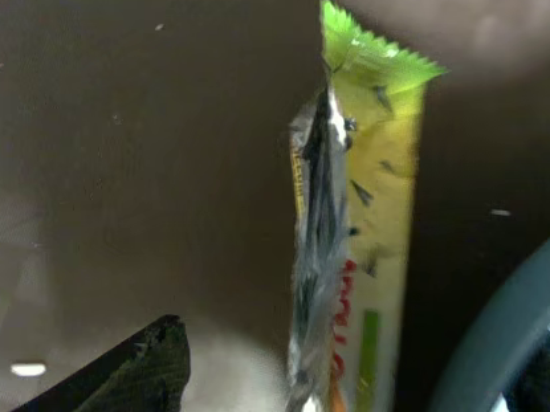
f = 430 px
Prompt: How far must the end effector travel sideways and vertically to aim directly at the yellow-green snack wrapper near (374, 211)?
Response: right by 1.1 cm, up by 1.4 cm

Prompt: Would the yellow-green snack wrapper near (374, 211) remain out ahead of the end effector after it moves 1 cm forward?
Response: yes

